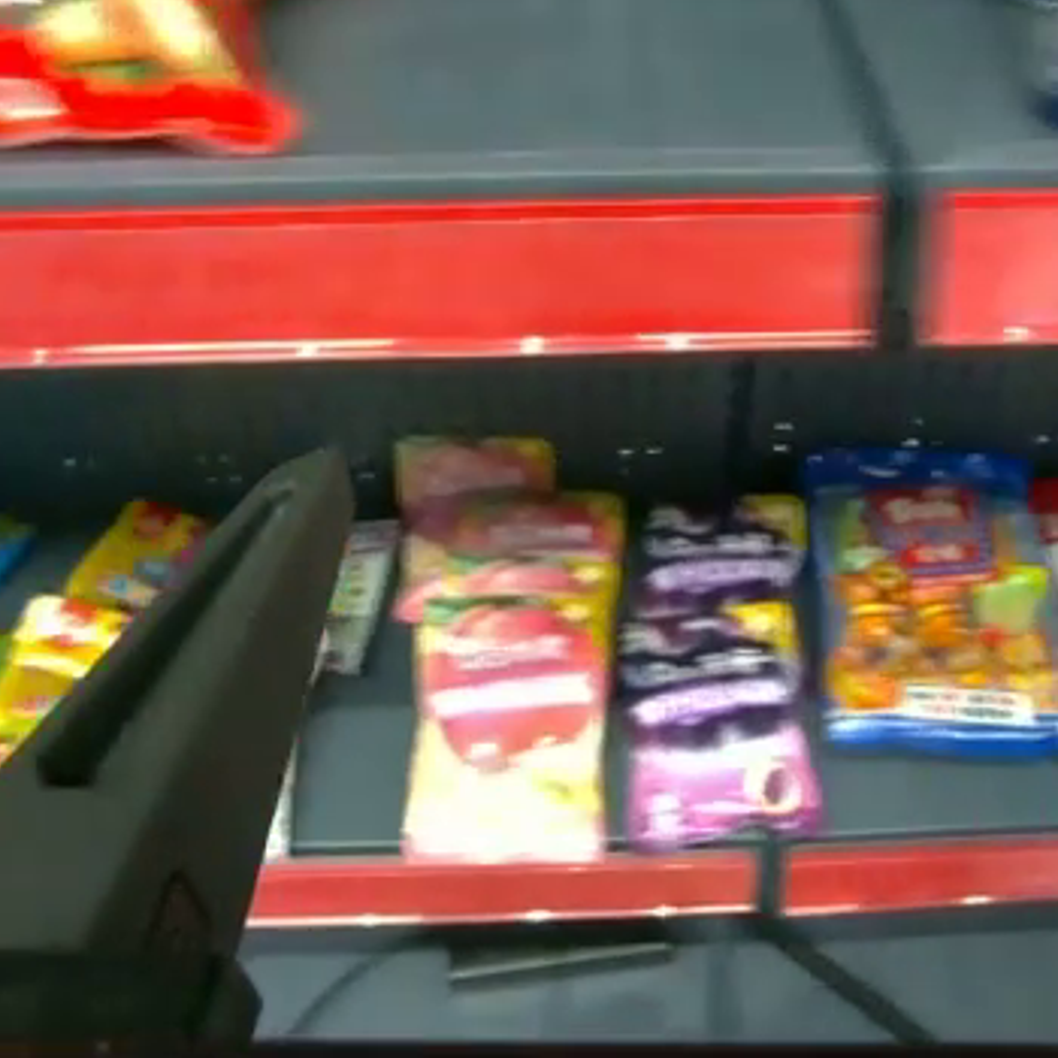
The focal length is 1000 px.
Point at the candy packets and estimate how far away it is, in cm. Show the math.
Location: (696, 681)
Edge pixels: (619, 678), (803, 667)
Apparent size = sqrt((803 - 619)**2 + (678 - 667)**2) = 184 px
Real size ~ 11.6 cm
Depth = focal length * real size / apparent size = 1000 * 11.6 / 184 = 63.0 cm
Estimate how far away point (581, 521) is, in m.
0.704
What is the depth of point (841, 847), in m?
0.570
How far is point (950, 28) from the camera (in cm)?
32.7
